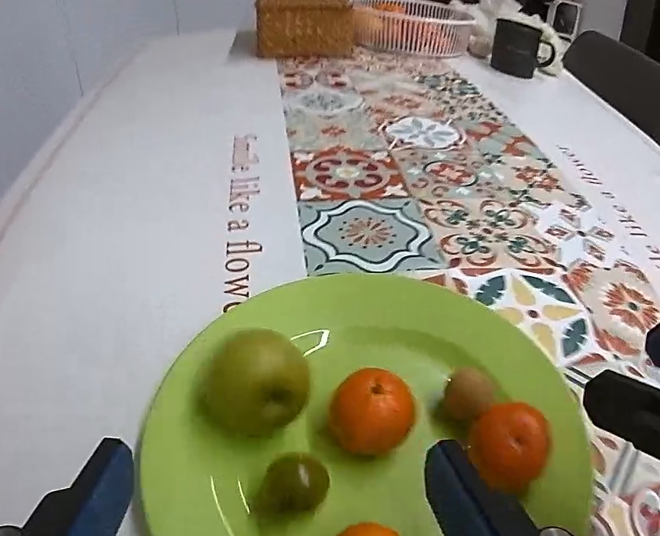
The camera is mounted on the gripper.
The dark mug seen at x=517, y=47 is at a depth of 71.9cm.
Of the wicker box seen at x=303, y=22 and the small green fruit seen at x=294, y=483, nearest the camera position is the small green fruit.
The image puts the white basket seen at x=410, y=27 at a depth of 73.0cm.
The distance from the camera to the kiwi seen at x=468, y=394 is 21.8cm.
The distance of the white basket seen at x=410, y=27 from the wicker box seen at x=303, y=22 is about 18.6cm.
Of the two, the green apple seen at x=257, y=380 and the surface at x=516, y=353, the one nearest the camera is the green apple seen at x=257, y=380.
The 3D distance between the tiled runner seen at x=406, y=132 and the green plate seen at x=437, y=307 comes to 29.3cm.
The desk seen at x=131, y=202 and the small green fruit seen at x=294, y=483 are 30.3cm apart.
